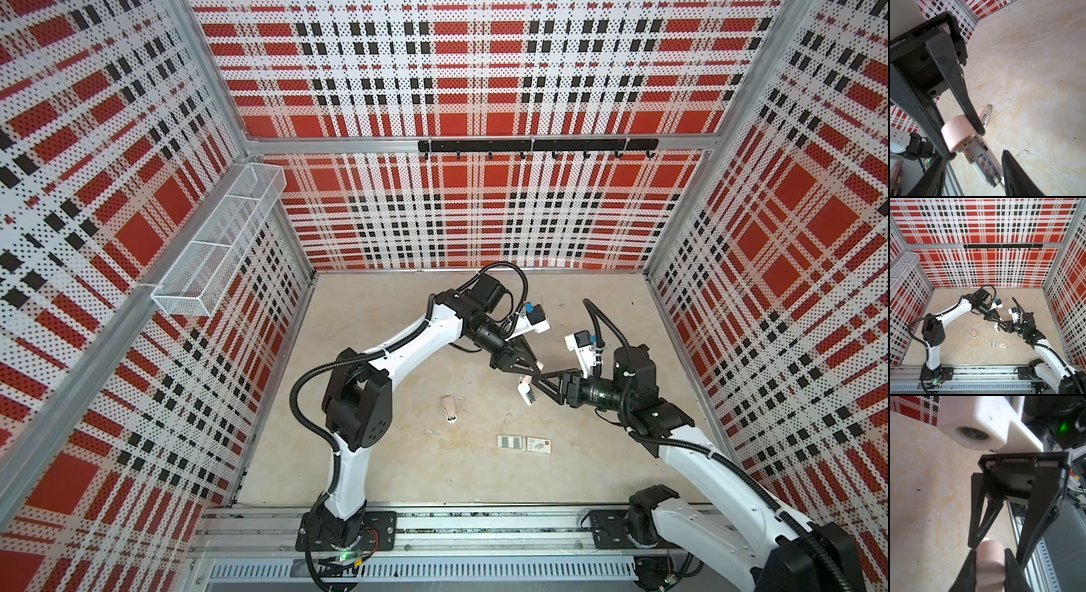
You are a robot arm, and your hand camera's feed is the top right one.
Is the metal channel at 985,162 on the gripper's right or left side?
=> Right.
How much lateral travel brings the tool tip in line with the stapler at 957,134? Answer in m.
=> 0.009 m left.
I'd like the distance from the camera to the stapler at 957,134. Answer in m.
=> 0.071 m.
